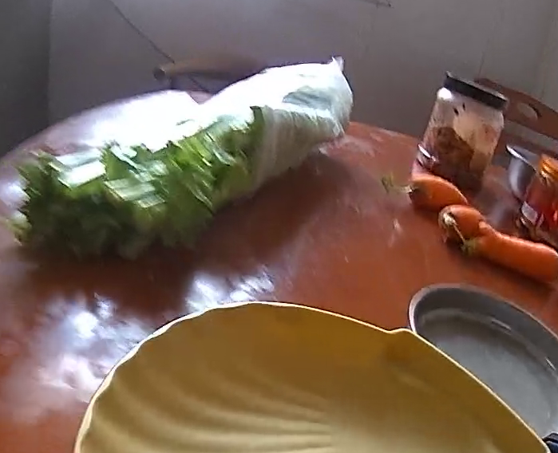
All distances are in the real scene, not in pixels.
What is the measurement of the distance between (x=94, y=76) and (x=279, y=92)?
0.979 meters

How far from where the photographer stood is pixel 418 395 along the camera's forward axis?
0.168 meters

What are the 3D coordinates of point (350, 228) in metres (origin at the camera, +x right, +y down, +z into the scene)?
(0.059, 0.000, 0.406)

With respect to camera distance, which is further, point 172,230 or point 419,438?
point 172,230

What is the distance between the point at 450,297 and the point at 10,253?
0.930 feet

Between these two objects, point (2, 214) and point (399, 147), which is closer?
point (2, 214)

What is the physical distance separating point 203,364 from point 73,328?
105mm

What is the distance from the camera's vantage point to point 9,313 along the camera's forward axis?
0.222 m

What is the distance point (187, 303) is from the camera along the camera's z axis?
0.862 feet

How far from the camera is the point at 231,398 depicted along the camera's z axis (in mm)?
150

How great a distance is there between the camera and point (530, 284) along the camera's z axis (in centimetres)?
42.2

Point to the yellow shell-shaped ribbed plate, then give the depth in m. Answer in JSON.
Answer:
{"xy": [285, 439], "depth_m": 0.147}

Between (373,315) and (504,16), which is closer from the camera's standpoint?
(373,315)

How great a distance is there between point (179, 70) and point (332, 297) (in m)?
1.036

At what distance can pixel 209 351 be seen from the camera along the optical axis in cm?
15.6

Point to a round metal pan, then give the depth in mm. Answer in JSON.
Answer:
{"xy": [504, 363], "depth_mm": 292}

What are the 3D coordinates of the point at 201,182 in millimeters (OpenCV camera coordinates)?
(-45, -27, 290)

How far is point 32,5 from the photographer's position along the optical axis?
3.197 ft

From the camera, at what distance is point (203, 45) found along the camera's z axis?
1316mm
